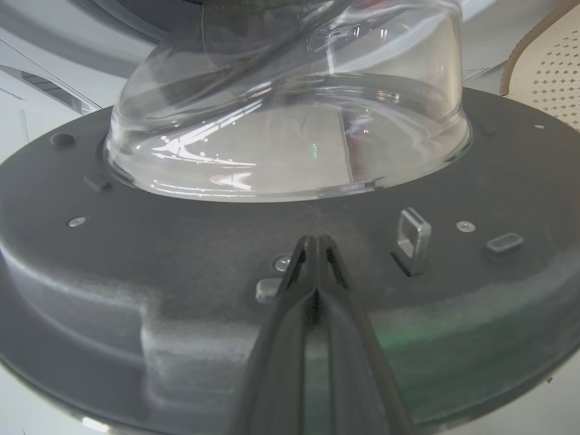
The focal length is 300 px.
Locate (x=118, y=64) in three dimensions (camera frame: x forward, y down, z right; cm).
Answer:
(40.9, -20.1, -22.5)

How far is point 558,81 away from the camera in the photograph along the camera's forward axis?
360 millimetres

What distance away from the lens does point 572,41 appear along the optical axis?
322mm

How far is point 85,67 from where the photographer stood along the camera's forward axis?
1.352ft

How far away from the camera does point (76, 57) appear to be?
0.389 meters

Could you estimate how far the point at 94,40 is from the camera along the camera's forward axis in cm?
35.9

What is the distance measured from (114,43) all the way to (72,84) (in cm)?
13.8

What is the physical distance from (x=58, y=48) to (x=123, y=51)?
0.241 ft

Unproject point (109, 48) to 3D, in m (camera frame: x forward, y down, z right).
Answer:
(0.376, -0.203, -0.218)

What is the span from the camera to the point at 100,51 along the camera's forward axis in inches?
14.97

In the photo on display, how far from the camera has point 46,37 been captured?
1.133ft

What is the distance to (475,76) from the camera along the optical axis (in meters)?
0.498

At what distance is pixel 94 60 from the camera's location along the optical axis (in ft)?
1.309

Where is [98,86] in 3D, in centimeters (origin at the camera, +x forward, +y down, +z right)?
(46.0, -19.3, -28.3)
